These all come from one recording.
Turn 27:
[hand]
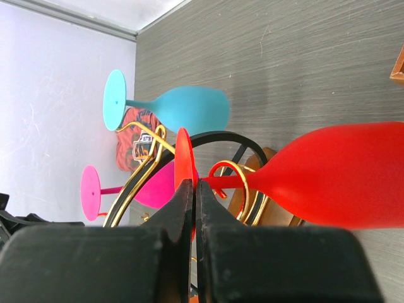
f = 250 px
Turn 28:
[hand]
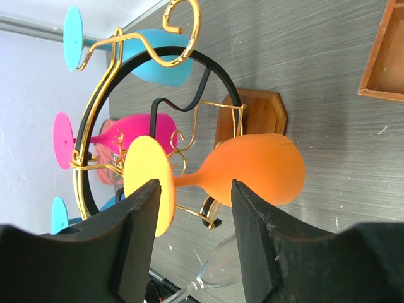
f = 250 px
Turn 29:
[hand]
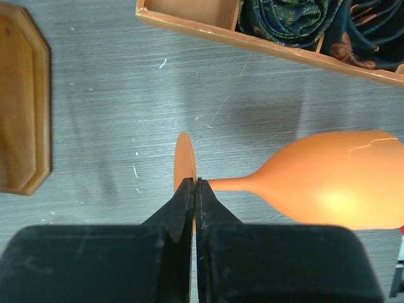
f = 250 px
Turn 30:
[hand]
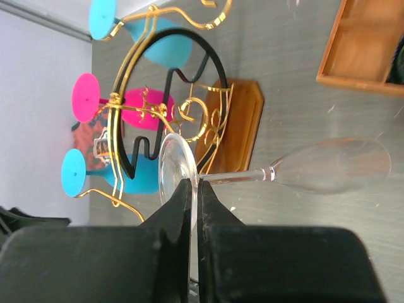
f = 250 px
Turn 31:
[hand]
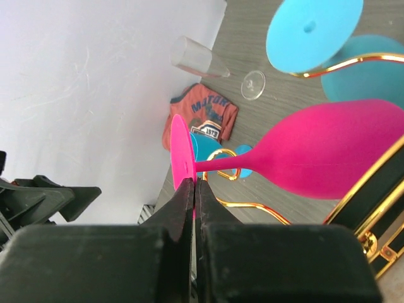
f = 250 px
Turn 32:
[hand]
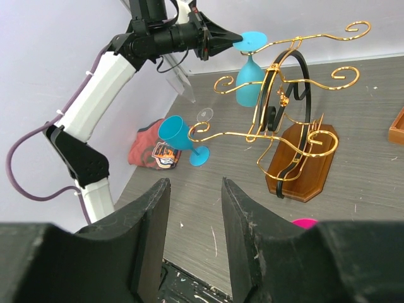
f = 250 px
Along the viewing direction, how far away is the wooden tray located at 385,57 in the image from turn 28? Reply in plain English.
It's 27.8 cm away.
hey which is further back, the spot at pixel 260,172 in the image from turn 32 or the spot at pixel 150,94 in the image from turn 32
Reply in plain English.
Probably the spot at pixel 150,94 in the image from turn 32.
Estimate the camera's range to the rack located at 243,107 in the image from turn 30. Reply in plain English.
It's 50.0 cm away.
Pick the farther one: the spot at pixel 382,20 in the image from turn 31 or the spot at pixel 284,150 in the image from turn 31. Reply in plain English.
The spot at pixel 382,20 in the image from turn 31 is farther.
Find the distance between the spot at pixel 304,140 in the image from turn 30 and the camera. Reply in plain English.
Roughly 44.5 cm.
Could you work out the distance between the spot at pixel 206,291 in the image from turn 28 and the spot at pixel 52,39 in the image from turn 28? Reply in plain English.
Roughly 84.1 cm in a straight line.
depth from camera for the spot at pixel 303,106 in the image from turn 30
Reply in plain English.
I'd say 44.5 cm.
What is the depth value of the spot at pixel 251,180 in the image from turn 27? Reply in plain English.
I'd estimate 16.1 cm.
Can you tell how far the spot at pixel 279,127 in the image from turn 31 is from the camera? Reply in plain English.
Depth: 18.3 cm.
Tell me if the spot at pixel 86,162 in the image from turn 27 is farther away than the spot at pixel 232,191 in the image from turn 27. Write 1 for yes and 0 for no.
1
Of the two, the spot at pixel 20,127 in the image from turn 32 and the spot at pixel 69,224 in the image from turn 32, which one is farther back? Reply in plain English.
Looks like the spot at pixel 69,224 in the image from turn 32.
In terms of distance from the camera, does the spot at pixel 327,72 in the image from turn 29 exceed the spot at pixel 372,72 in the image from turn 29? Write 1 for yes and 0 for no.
1
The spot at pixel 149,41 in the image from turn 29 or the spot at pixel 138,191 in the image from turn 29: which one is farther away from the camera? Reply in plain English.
I'd go with the spot at pixel 138,191 in the image from turn 29.
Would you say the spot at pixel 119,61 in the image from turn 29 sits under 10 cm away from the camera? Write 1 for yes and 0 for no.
0
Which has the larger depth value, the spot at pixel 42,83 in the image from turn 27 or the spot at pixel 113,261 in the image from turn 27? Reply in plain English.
That's the spot at pixel 42,83 in the image from turn 27.
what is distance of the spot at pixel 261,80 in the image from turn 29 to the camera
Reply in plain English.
Its depth is about 28.6 cm.
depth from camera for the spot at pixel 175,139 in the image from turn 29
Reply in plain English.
30.5 cm from the camera.
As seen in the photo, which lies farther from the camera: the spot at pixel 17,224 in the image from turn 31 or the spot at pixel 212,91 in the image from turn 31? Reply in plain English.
My answer is the spot at pixel 212,91 in the image from turn 31.
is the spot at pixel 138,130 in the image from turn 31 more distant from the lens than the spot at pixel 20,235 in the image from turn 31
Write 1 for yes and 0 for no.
1
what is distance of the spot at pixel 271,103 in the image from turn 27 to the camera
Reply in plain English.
Roughly 43.3 cm from the viewpoint.
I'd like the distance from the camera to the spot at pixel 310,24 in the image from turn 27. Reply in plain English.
Approximately 37.8 cm.
